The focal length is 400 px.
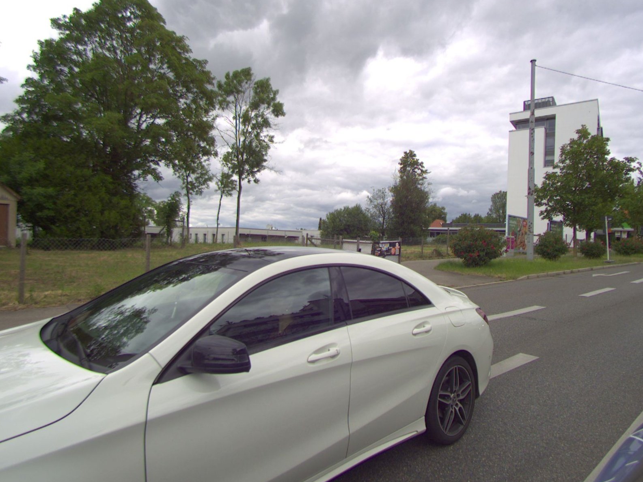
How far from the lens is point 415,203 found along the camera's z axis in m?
58.3

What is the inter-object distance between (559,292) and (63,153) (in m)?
23.5

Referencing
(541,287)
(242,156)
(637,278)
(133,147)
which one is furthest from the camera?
(242,156)

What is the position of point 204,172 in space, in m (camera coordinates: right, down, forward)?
(-11.07, -6.30, 38.18)

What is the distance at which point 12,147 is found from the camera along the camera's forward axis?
2010 centimetres

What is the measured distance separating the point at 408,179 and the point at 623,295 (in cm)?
4925

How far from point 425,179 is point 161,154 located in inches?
1892

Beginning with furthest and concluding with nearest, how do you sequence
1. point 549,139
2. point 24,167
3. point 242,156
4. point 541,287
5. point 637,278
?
point 549,139, point 242,156, point 24,167, point 637,278, point 541,287

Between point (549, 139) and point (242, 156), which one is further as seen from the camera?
point (549, 139)

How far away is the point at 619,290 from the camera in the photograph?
39.8ft

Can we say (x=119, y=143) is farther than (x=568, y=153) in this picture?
No

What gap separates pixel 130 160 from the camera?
2478cm

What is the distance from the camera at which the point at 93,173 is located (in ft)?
75.1

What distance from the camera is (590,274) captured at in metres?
17.5

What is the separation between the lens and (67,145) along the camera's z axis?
21496mm

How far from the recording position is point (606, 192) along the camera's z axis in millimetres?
27379

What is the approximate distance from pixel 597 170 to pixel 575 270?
9.77 metres

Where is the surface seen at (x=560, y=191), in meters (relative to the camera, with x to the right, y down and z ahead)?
(15.45, -3.07, 26.13)

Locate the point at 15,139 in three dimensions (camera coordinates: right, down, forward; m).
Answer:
(-15.75, -5.02, 20.60)

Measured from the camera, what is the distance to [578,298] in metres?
10.4

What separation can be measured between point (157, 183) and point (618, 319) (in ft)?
74.7

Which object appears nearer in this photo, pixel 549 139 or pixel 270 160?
pixel 270 160

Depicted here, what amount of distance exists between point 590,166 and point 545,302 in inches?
848
